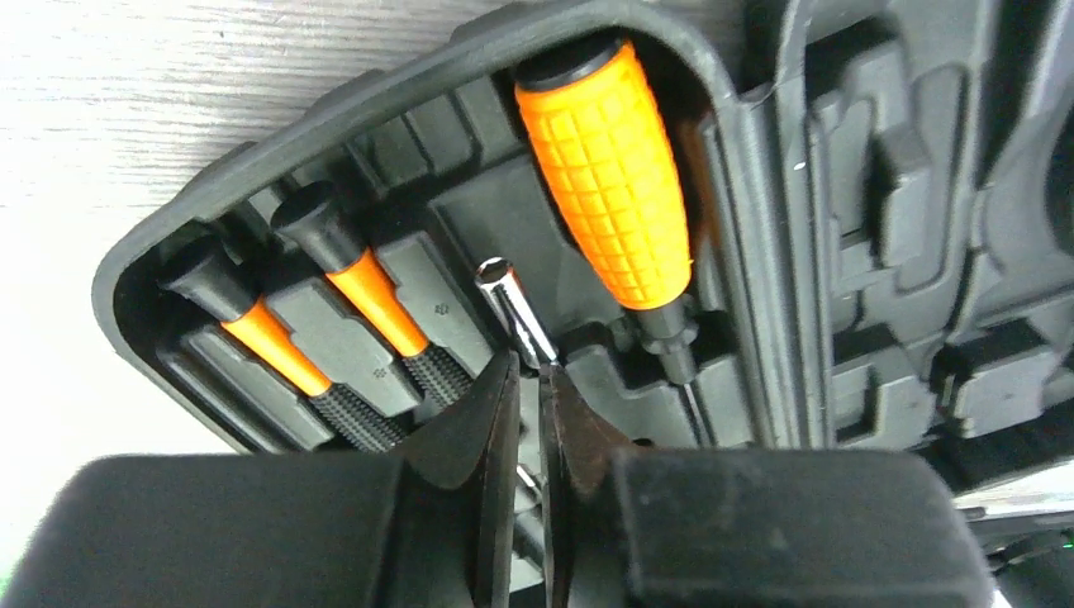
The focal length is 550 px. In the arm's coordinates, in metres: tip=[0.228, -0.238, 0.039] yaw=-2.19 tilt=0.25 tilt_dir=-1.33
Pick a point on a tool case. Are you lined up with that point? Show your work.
Tool case: pixel (870, 123)
Going straight down, the gripper lands at: (522, 361)
Gap right in the picture ≈ 0.082 m
Gap up in the picture ≈ 0.063 m
Picture right, in the arm's axes = (cos(yaw), sin(yaw)) = (cos(-2.19), sin(-2.19)) = (-0.580, -0.814)
Picture up, in the arm's axes = (-sin(yaw), cos(yaw)) = (0.814, -0.580)
Move = gap right × picture right + gap up × picture up = 0.082 × (-0.580, -0.814) + 0.063 × (0.814, -0.580) = (0.004, -0.103) m
Goal = tip + move = (0.228, -0.238) + (0.004, -0.103) = (0.232, -0.341) m
Distance to move = √(0.004² + (-0.103)²) = 0.103 m
Lined up (within 0.02 m)? 0.103 ≥ 0.02, so no
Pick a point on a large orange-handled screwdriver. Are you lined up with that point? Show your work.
Large orange-handled screwdriver: pixel (583, 94)
Going straight down, the gripper lands at: (522, 361)
Gap right in the picture ≈ 0.010 m
Gap up in the picture ≈ 0.075 m
Picture right, in the arm's axes = (cos(yaw), sin(yaw)) = (cos(-2.19), sin(-2.19)) = (-0.580, -0.814)
Picture up, in the arm's axes = (-sin(yaw), cos(yaw)) = (0.814, -0.580)
Move = gap right × picture right + gap up × picture up = 0.010 × (-0.580, -0.814) + 0.075 × (0.814, -0.580) = (0.055, -0.052) m
Goal = tip + move = (0.228, -0.238) + (0.055, -0.052) = (0.283, -0.290) m
Distance to move = √(0.055² + (-0.052)²) = 0.076 m
Lined up (within 0.02 m)? 0.076 ≥ 0.02, so no
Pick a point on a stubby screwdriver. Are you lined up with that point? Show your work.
Stubby screwdriver: pixel (310, 221)
Going straight down, the gripper lands at: (522, 361)
Gap right in the picture ≈ -0.046 m
Gap up in the picture ≈ 0.049 m
Picture right, in the arm's axes = (cos(yaw), sin(yaw)) = (cos(-2.19), sin(-2.19)) = (-0.580, -0.814)
Picture up, in the arm's axes = (-sin(yaw), cos(yaw)) = (0.814, -0.580)
Move = gap right × picture right + gap up × picture up = -0.046 × (-0.580, -0.814) + 0.049 × (0.814, -0.580) = (0.067, 0.009) m
Goal = tip + move = (0.228, -0.238) + (0.067, 0.009) = (0.295, -0.229) m
Distance to move = √(0.067² + 0.009²) = 0.068 m
Lined up (within 0.02 m)? 0.068 ≥ 0.02, so no
